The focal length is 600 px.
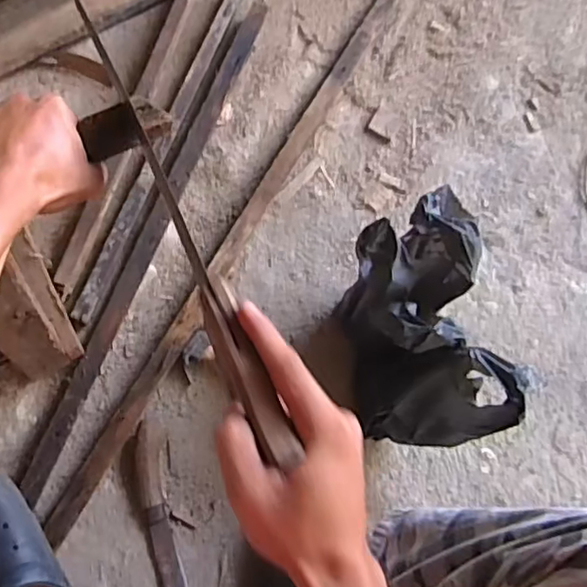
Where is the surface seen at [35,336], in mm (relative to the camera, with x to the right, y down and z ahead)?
(-279, 46, 604)

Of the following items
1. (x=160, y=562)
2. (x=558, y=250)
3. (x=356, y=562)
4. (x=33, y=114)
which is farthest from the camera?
(x=558, y=250)

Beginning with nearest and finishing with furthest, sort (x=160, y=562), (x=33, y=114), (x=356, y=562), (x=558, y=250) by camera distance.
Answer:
(x=356, y=562)
(x=33, y=114)
(x=160, y=562)
(x=558, y=250)

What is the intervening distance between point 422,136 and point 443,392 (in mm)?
459

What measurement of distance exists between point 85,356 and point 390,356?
40.4 cm

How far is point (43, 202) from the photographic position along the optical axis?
374mm

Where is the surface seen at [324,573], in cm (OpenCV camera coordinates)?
(1.3, 14.3, 31.0)

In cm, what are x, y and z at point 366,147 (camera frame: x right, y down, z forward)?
(10.6, -23.3, 101.1)

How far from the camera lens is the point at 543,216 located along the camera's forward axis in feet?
3.443

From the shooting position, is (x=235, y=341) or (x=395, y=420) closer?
(x=235, y=341)

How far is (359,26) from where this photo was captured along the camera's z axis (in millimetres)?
1030

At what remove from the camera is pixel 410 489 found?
0.867 m

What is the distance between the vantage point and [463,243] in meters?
0.740

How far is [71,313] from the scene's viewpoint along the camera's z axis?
0.772 metres

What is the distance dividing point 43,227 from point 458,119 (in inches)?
27.30

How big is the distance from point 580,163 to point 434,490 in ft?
1.948

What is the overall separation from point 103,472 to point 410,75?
2.630 feet

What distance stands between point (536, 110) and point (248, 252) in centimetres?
55.4

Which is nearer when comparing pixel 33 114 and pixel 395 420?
pixel 33 114

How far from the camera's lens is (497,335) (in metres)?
0.966

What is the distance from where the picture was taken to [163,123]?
1.469ft

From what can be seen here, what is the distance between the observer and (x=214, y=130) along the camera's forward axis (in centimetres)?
92.2

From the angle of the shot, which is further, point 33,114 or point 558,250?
point 558,250
